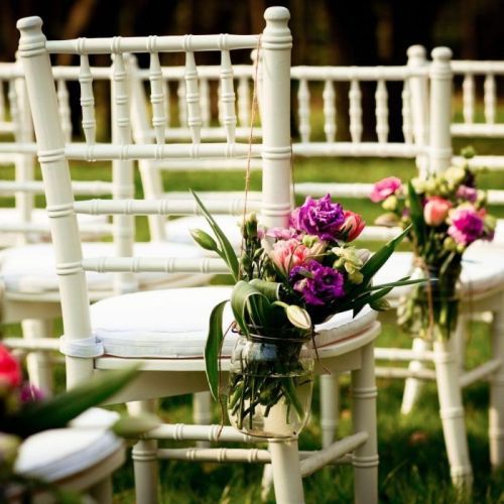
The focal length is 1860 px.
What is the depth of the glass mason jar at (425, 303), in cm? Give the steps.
Edge pixels: (430, 267), (430, 340)
Real size ≈ 19.1 cm
Size in the image = 340 − 267 = 73 px
Depth = focal length × real size ÷ size in the image = 1860 × 19.1 ÷ 73 = 486.7 cm
